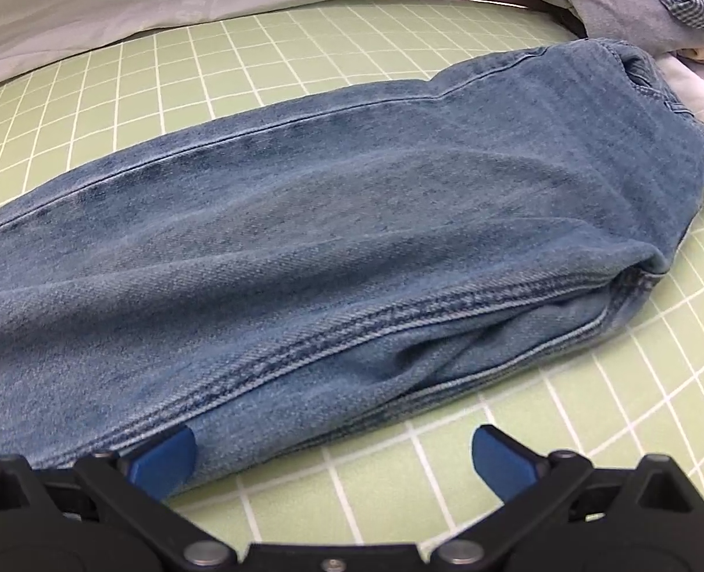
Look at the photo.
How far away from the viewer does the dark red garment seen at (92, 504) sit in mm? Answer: Not in frame.
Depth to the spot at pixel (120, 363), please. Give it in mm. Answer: 174 millimetres.
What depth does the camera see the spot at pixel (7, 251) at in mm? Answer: 198 millimetres.
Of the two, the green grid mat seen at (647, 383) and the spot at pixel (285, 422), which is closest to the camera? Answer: The spot at pixel (285, 422).
